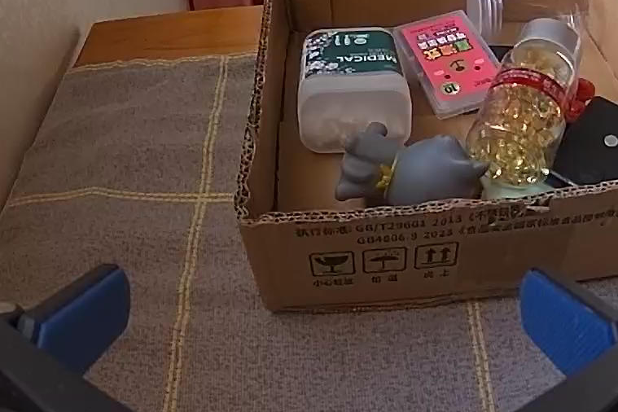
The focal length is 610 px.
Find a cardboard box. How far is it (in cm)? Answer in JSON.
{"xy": [316, 250], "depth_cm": 26.6}
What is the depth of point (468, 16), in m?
0.435
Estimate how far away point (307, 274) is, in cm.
27.9
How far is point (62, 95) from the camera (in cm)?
45.6
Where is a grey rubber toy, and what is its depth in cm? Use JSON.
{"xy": [434, 169], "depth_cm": 29.3}
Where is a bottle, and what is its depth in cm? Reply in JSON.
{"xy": [519, 121], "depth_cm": 30.1}
